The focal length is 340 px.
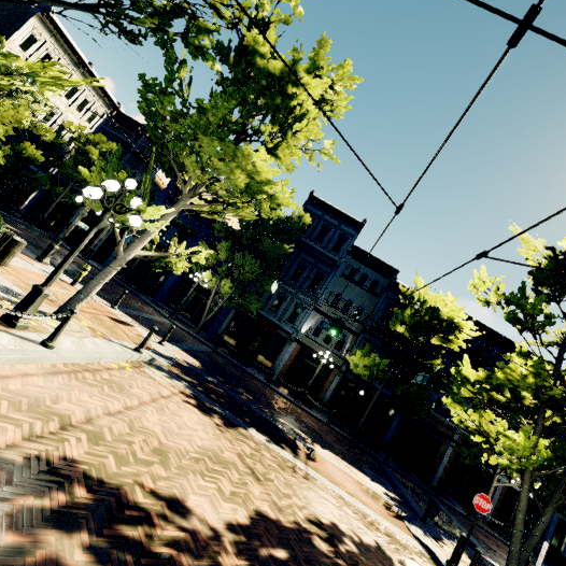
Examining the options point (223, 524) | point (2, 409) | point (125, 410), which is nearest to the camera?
point (2, 409)

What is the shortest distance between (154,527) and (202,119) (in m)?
7.39

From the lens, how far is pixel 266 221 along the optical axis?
22.9 m

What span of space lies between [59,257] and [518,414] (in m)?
27.7

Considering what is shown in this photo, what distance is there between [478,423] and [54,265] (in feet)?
60.4

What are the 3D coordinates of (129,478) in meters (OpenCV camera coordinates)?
(-2.08, 2.65, 5.04)

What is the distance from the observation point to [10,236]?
10246 millimetres

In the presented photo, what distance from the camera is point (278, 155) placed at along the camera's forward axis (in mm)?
9252

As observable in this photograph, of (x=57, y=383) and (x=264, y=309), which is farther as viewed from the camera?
(x=264, y=309)

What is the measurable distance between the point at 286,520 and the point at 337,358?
20.2 metres

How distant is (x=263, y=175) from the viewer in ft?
27.6

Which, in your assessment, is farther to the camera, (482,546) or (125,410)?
(482,546)

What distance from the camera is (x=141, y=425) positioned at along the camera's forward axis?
6.73 meters

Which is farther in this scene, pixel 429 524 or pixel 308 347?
pixel 308 347

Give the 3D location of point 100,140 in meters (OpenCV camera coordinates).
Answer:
(-12.94, -10.27, 24.98)

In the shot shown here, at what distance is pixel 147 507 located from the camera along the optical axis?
469 cm

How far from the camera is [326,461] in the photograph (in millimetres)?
12651

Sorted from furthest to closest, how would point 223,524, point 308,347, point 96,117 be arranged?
1. point 96,117
2. point 308,347
3. point 223,524

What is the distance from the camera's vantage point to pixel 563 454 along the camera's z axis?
10292mm

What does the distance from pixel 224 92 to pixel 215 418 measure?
835 cm

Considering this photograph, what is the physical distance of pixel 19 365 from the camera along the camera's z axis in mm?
6171

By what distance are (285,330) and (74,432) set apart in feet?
70.4

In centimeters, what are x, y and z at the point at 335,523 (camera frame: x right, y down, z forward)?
(118, 524, 780)
